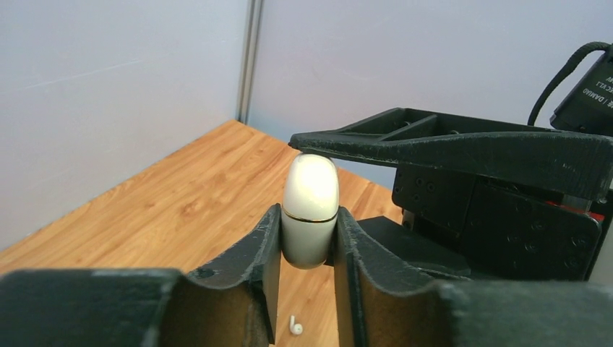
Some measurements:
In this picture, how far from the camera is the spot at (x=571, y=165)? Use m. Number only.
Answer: 0.113
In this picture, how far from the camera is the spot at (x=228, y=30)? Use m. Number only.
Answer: 0.742
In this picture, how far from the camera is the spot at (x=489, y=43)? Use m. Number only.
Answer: 0.642
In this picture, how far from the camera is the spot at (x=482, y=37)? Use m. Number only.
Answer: 0.641
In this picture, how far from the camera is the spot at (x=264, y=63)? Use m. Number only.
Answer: 0.857
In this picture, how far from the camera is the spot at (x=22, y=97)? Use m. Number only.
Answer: 0.411
